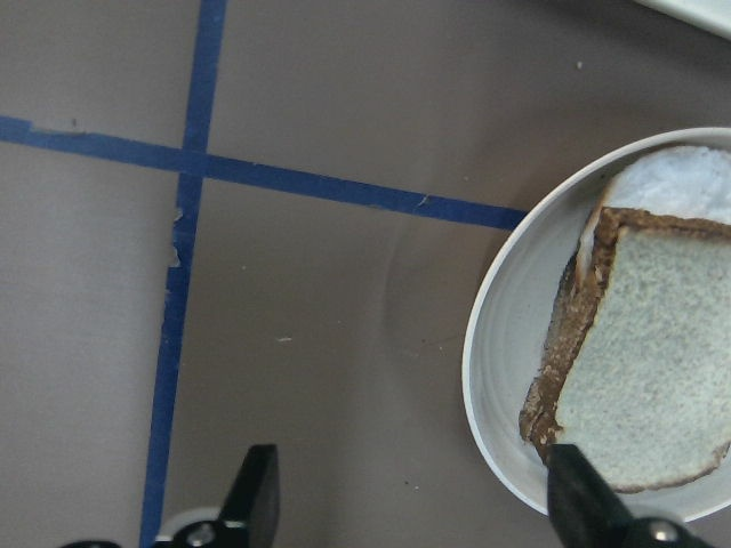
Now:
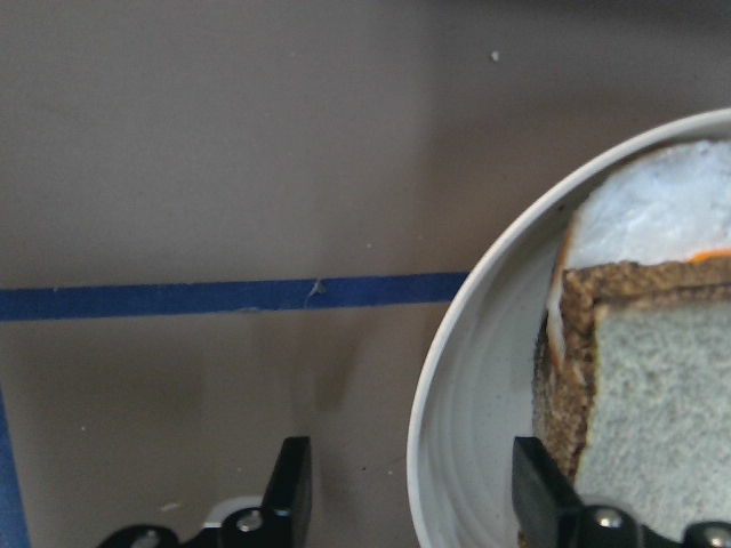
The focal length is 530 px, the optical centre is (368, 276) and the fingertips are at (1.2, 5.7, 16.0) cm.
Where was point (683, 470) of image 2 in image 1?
[649, 363]
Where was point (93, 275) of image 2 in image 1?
[280, 160]
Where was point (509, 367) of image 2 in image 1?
[541, 285]
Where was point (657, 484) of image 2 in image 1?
[630, 368]
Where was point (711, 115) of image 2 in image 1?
[714, 129]
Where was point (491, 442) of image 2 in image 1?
[517, 338]
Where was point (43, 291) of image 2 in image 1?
[243, 163]
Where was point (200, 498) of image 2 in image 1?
[307, 335]
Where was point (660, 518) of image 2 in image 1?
[628, 395]
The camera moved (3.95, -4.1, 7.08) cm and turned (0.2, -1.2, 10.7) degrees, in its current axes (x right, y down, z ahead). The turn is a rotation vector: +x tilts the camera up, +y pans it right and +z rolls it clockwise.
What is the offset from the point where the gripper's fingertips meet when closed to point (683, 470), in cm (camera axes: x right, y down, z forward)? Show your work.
Match in image 1: (649, 363)
Lens distortion: small
Without the rotation = (649, 363) rotated by (-0.2, 1.2, -10.7) degrees = (675, 311)
Disparity in y = 311 - 470 = -159 px
Pixels from centre = 311 - 276 = 35 px
Depth = (focal length · move down - pixels from centre · move ahead) / disparity = (530 · (-4.1) - 35 · 7.08) / (-159) = (-2173 - 247.8) / (-159) = -2420.8 / (-159) = 15.2 cm
Right of the camera = (x - centre x) · depth / focal length = (683 - 368) · 15.2 / 530 = 9.0 cm
Down from the camera = (y - centre y) · depth / focal length = (470 - 276) · 15.2 / 530 = 5.6 cm
Offset = (right, down, depth) - fingertips = (9.0, 5.6, 15.2) - (1.2, 5.7, 16.0) = (7.8, -0.1, -0.8) cm
Would the fingertips close on that exact spot? no
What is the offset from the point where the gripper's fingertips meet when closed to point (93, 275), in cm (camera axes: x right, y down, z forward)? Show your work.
Match in image 1: (280, 160)
Lens distortion: small
Without the rotation = (280, 160) rotated by (-0.2, 1.2, -10.7) degrees = (272, 180)
Disparity in x = 272 - 93 = 179 px
Pixels from centre = 272 - 368 = -96 px
Depth = (focal length · move right - pixels from centre · move ahead) / disparity = (530 · 3.95 - (-96) · 7.08) / 179 = (2093.5 - (-679.68)) / 179 = 2773.18 / 179 = 15.5 cm
Right of the camera = (x - centre x) · depth / focal length = (93 - 368) · 15.5 / 530 = -8.0 cm
Down from the camera = (y - centre y) · depth / focal length = (275 - 276) · 15.5 / 530 = 0.0 cm
Offset = (right, down, depth) - fingertips = (-8.0, 0.0, 15.5) - (1.2, 5.7, 16.0) = (-9.2, -5.7, -0.5) cm
Would the fingertips close on that exact spot? no
